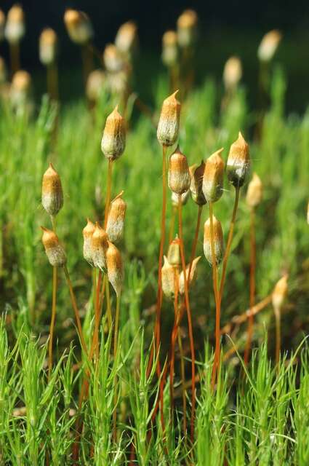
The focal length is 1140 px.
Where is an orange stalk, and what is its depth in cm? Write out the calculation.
Pixel: (189, 318)
Endpoints: (180, 196), (193, 440)
Size in the image = sqrt((193 - 180)**2 + (440 - 196)**2) = 244 px
Physical size ~ 3.5 cm
Distance = focal length * physical size / size in the image = 1140 * 3.5 / 244 = 16.4 cm
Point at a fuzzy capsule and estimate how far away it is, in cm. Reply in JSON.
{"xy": [238, 162], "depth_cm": 16.3}
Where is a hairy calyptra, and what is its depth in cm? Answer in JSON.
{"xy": [169, 121], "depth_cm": 16.1}
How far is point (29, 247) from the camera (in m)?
0.203
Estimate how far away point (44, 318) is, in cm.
21.7
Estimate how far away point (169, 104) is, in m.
0.159
